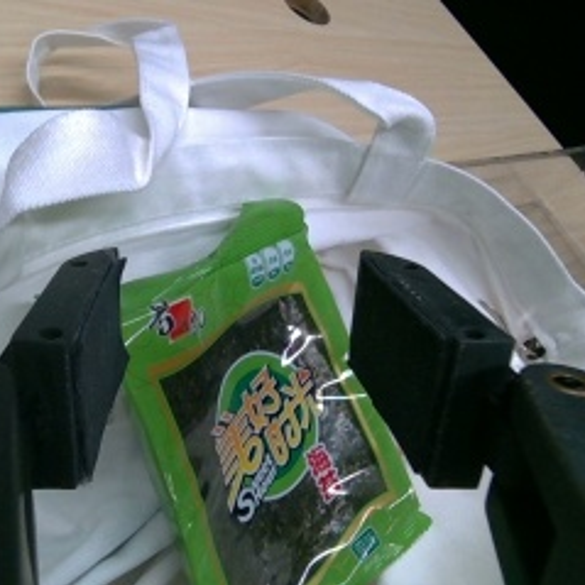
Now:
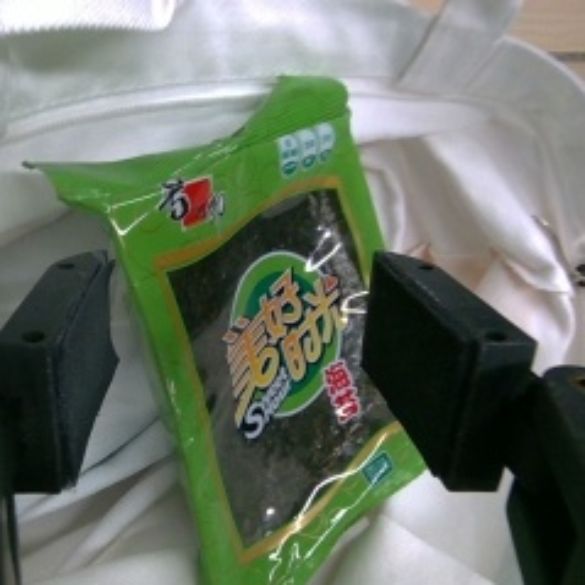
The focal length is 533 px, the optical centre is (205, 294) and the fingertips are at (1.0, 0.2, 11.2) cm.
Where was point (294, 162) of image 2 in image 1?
[262, 276]
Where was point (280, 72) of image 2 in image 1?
[244, 199]
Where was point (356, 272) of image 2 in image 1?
[326, 363]
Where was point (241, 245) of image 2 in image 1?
[221, 350]
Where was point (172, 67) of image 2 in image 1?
[154, 205]
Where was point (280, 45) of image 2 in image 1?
[243, 178]
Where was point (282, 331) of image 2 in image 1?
[264, 421]
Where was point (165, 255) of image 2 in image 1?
[156, 366]
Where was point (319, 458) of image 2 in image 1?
[309, 537]
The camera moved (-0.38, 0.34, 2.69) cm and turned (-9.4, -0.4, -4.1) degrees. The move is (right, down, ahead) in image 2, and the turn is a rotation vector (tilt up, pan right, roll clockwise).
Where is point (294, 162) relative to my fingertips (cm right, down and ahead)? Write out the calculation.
Same point in image 1: (262, 276)
Lens distortion: small
Without the rotation = (262, 276) rotated by (9.4, 0.4, 4.1) degrees = (271, 192)
Disparity in y = 192 - 162 = 30 px
Pixels from centre = 192 - 294 = -102 px
Depth = (focal length × move down - pixels from centre × move ahead) / disparity = (533 × 0.34 - (-102) × 2.69) / 30 = (181.22 - (-274.38)) / 30 = 455.6 / 30 = 15.2 cm
Right of the camera = (x - centre x) × depth / focal length = (294 - 205) × 15.2 / 533 = 2.5 cm
Down from the camera = (y - centre y) × depth / focal length = (162 - 294) × 15.2 / 533 = -3.8 cm
Offset = (right, down, depth) - fingertips = (2.5, -3.8, 15.2) - (1.0, 0.2, 11.2) = (1.5, -4.0, 4.0) cm
Between the fingers? no
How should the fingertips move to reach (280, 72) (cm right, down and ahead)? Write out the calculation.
Same point in image 1: (244, 199)
Lens distortion: small
Without the rotation = (244, 199) rotated by (9.4, 0.4, 4.1) degrees = (260, 109)
Disparity in y = 109 - 72 = 37 px
Pixels from centre = 109 - 294 = -185 px
Depth = (focal length × move down - pixels from centre × move ahead) / disparity = (533 × 0.34 - (-185) × 2.69) / 37 = (181.22 - (-497.65)) / 37 = 678.87 / 37 = 18.3 cm
Right of the camera = (x - centre x) × depth / focal length = (280 - 205) × 18.3 / 533 = 2.6 cm
Down from the camera = (y - centre y) × depth / focal length = (72 - 294) × 18.3 / 533 = -7.6 cm
Offset = (right, down, depth) - fingertips = (2.6, -7.6, 18.3) - (1.0, 0.2, 11.2) = (1.6, -7.8, 7.1) cm
Between the fingers? no
